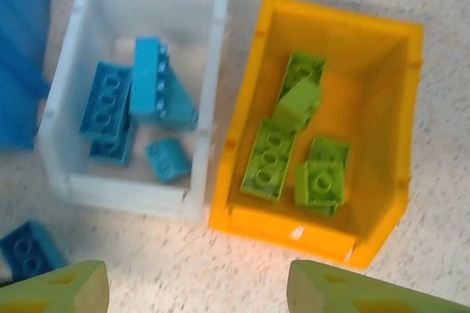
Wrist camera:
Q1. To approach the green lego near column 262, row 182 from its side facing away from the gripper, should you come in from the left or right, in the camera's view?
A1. Right

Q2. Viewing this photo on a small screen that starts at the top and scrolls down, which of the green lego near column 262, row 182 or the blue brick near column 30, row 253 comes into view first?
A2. The green lego

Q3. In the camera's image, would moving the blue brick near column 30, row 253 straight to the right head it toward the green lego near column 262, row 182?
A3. Yes

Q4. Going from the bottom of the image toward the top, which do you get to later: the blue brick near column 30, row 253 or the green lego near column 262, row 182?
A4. The green lego

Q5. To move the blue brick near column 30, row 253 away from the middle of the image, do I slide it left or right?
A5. Left

